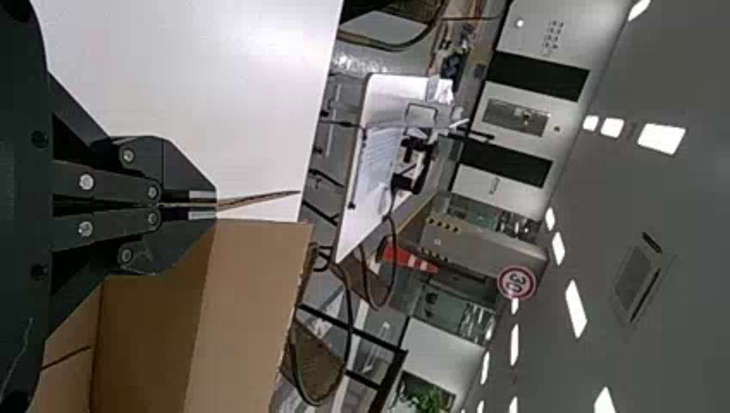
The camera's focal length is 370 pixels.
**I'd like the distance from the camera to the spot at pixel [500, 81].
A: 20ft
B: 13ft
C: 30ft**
C

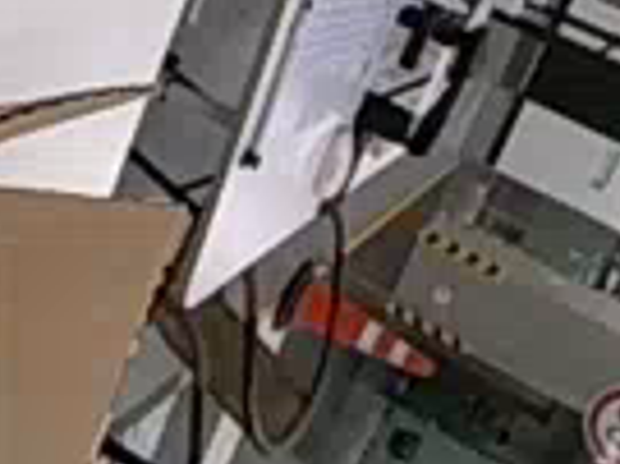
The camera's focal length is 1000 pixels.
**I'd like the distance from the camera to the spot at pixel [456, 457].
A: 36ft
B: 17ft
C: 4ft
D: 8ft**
A

